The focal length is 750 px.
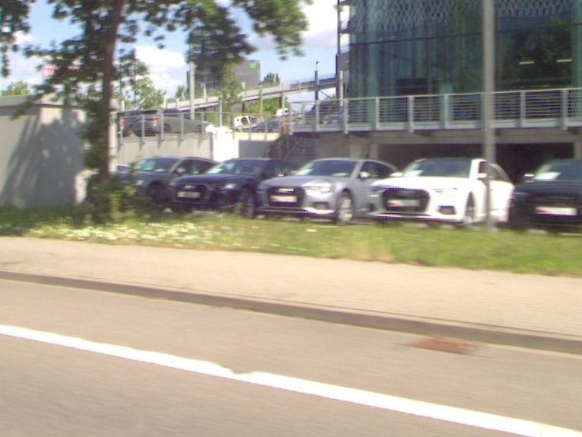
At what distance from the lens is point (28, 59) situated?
13.8m

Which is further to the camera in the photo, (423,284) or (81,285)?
(81,285)

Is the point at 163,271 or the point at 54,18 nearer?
the point at 163,271

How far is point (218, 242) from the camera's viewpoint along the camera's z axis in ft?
37.8

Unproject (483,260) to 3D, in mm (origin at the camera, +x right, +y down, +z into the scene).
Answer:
(2347, 487, 9395)

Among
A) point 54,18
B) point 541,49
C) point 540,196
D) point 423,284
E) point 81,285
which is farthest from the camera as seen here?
point 541,49

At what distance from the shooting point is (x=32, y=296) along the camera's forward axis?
27.6 ft

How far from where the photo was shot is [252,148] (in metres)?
38.1

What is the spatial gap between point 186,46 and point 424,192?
523 centimetres

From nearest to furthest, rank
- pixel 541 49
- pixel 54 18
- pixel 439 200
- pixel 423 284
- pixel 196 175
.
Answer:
pixel 423 284 < pixel 439 200 < pixel 54 18 < pixel 196 175 < pixel 541 49

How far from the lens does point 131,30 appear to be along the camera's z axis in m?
14.4

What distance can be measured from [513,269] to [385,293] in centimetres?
194

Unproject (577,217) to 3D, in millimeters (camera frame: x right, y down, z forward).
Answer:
(4525, -31, 12133)

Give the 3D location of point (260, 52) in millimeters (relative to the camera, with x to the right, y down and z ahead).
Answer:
(-584, -2984, 13798)

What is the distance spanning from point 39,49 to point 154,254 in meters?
5.45

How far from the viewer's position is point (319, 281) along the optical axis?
866 centimetres

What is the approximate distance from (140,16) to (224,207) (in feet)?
13.9

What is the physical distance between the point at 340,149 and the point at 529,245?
23.4 metres

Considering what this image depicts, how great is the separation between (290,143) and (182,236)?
27.1m

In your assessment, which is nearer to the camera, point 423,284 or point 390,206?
point 423,284

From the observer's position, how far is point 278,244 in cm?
1105

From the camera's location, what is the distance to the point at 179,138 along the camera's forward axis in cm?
3617

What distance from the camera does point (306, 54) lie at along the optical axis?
1386cm
